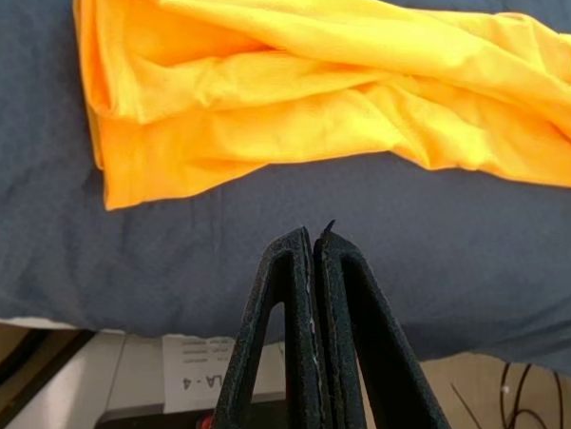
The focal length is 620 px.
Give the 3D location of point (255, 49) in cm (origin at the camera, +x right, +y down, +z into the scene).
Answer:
(-1.8, -9.3, 36.1)

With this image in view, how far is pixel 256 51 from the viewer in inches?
14.25

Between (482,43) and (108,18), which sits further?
(482,43)

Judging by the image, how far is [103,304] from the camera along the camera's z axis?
0.426m

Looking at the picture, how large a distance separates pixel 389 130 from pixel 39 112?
214mm

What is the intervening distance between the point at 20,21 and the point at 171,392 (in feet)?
1.432

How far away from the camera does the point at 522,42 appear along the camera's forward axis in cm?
50.9

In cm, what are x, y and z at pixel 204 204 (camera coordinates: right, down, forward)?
(-5.0, -0.6, 37.9)

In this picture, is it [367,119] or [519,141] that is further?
[519,141]

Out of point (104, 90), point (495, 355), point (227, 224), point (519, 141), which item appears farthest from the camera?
point (495, 355)

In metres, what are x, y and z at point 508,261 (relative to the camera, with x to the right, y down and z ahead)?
(0.184, 0.039, 0.522)

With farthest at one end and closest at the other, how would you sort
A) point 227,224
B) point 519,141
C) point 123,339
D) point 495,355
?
point 495,355 → point 123,339 → point 519,141 → point 227,224

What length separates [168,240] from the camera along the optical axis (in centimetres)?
38.6

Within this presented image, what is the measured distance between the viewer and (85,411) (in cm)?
58.3

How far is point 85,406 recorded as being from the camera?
0.583 m

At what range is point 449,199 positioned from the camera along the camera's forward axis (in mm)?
475

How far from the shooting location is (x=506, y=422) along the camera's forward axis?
1254 millimetres

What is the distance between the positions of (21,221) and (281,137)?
0.154 metres

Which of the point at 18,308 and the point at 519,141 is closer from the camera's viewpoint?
the point at 18,308

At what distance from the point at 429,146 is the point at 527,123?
0.114 m

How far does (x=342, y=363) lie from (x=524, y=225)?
470mm

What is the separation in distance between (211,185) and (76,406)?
339mm

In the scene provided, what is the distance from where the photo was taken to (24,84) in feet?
1.004
